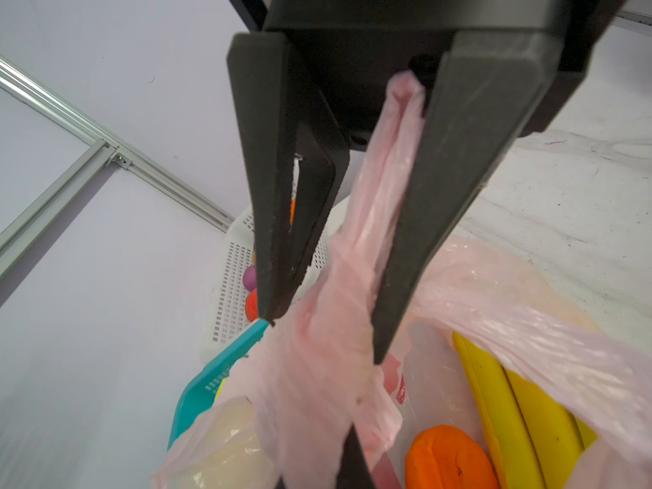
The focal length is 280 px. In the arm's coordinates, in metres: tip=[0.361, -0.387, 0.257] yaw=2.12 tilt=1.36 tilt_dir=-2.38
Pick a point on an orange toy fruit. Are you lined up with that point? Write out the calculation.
Orange toy fruit: at (447, 463)
Spot straight below the gripper: (507, 477)
Offset right in the picture ~ -0.035 m
Offset up in the picture ~ 0.011 m
Picture right, in the arm's axes = (cos(yaw), sin(yaw)) = (cos(2.12), sin(2.12)) = (-0.522, 0.853)
Picture up, in the arm's axes = (-sin(yaw), cos(yaw)) = (-0.853, -0.522)
Move = offset right * picture right + offset up * picture up = -0.035 * (-0.522, 0.853) + 0.011 * (-0.853, -0.522) = (0.009, -0.036) m
Target = tip + move = (0.361, -0.387) + (0.009, -0.036) = (0.370, -0.423) m
Distance to move = sqrt(0.009**2 + (-0.036)**2) = 0.037 m
Lined up (within 0.02 m)? 0.037 >= 0.02, so no
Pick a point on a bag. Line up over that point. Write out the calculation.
Bag: at (308, 385)
Spot straight below the gripper: (507, 477)
Offset right in the picture ~ 0.013 m (measured in the arm's xy plane; from this camera angle, the point appears left of the landing spot)
Offset up in the picture ~ -0.002 m
Picture right, in the arm's axes = (cos(yaw), sin(yaw)) = (cos(2.12), sin(2.12)) = (-0.522, 0.853)
Picture up, in the arm's axes = (-sin(yaw), cos(yaw)) = (-0.853, -0.522)
Move = offset right * picture right + offset up * picture up = 0.013 * (-0.522, 0.853) + (-0.002) * (-0.853, -0.522) = (-0.005, 0.012) m
Target = tip + move = (0.361, -0.387) + (-0.005, 0.012) = (0.356, -0.375) m
Distance to move = sqrt((-0.005)**2 + 0.012**2) = 0.013 m
Lined up already (within 0.02 m)? 0.013 < 0.02, so yes
